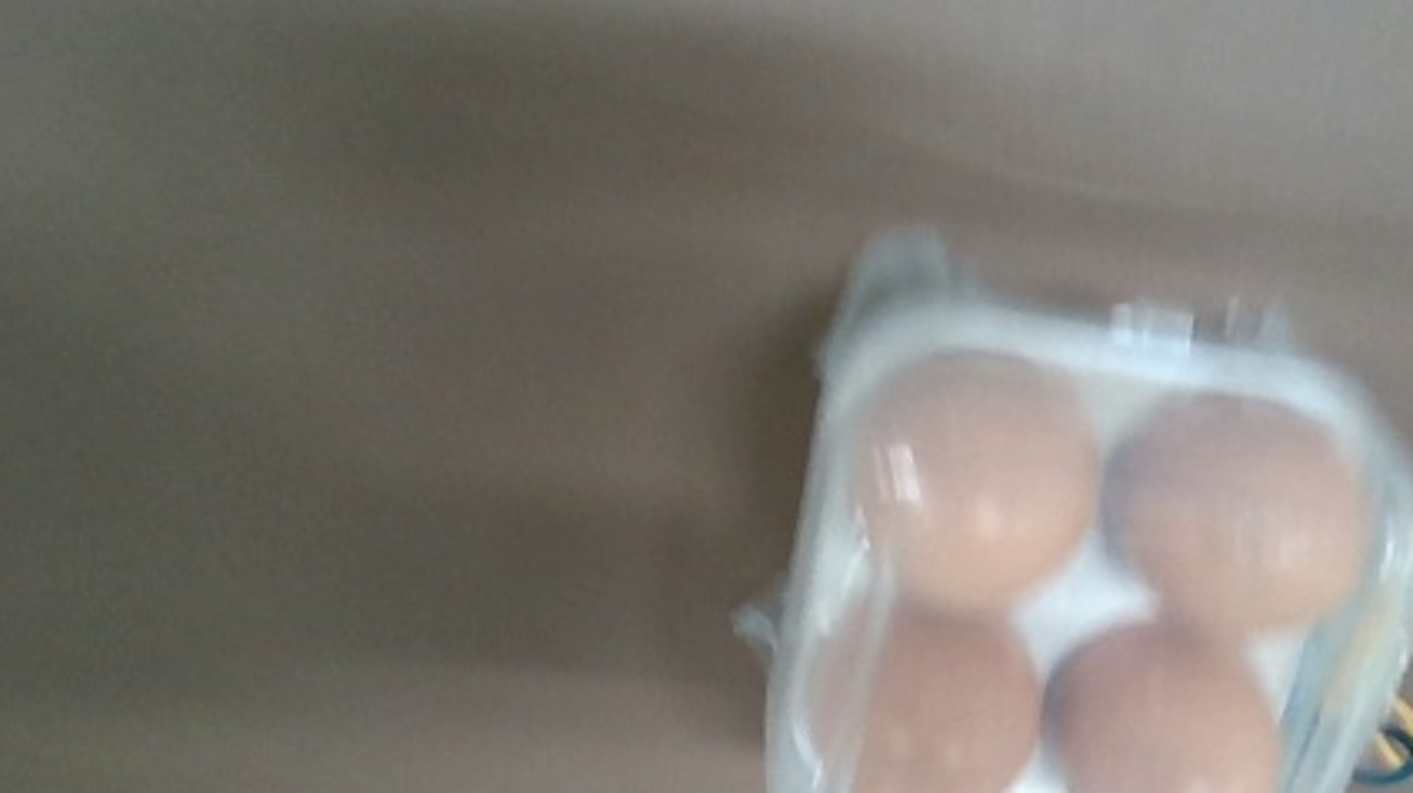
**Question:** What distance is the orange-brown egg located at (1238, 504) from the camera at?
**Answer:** 20.5 cm

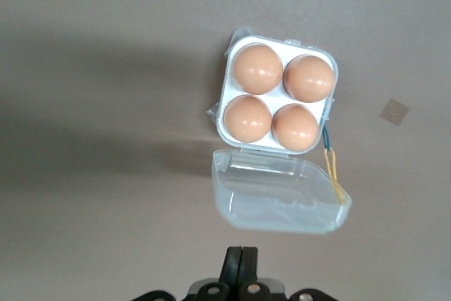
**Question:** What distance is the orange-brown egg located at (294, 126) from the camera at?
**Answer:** 27.7 cm

